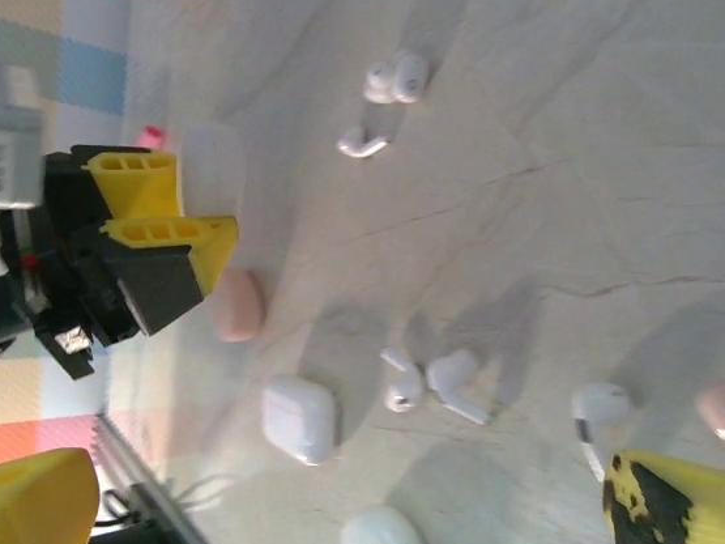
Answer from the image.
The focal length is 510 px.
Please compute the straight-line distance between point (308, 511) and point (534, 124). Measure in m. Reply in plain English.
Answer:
From point (308, 511) to point (534, 124) it is 0.245 m.
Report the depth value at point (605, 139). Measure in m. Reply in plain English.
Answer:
Looking through the camera, point (605, 139) is about 0.178 m away.
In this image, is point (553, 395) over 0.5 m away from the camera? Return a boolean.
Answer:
False
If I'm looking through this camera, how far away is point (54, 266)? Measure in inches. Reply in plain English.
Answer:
Point (54, 266) has a depth from the camera of 8.5 in.
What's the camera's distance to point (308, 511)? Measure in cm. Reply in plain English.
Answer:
Point (308, 511) sits 30.2 cm from the camera.
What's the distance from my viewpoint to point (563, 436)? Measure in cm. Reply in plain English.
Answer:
Point (563, 436) sits 18.3 cm from the camera.
